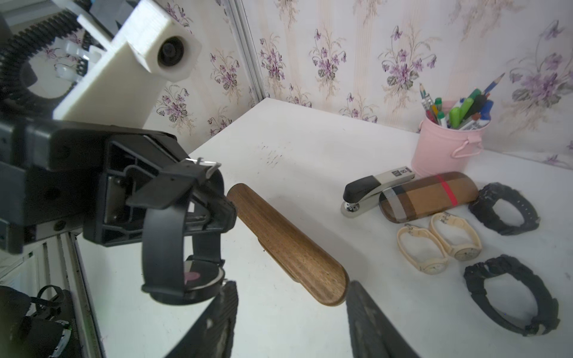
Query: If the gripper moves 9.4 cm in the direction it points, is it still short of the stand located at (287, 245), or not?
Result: yes
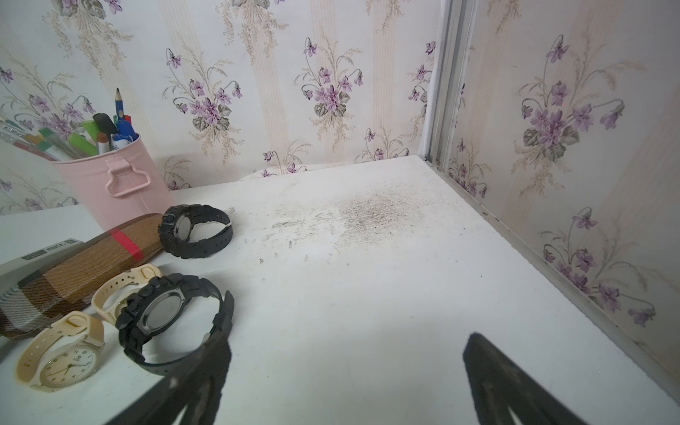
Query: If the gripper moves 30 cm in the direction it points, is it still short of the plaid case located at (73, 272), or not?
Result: no
